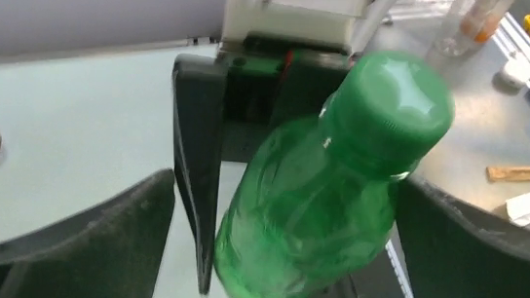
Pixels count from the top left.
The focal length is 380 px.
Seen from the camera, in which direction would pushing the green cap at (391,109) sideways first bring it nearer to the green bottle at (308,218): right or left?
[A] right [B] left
[B] left
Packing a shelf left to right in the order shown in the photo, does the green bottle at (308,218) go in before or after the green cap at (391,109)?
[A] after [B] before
[B] before
